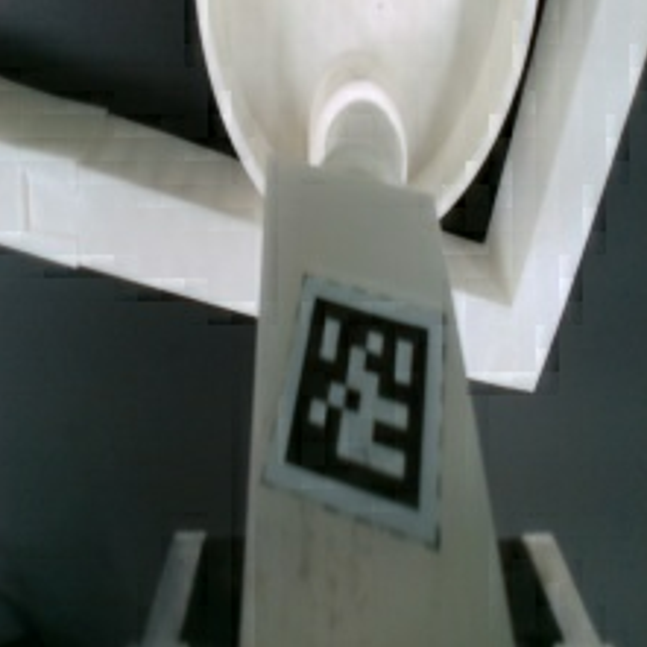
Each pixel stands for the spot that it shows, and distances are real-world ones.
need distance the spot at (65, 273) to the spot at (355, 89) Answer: 13.2 cm.
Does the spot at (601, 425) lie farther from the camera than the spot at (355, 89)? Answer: Yes.
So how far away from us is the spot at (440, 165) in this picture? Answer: 16.6 cm.
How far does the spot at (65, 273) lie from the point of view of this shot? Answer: 18.9 cm.
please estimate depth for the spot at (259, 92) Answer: 16.0 cm.
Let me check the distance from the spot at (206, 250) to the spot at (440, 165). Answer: 8.5 cm.
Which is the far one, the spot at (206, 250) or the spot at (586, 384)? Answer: The spot at (586, 384).
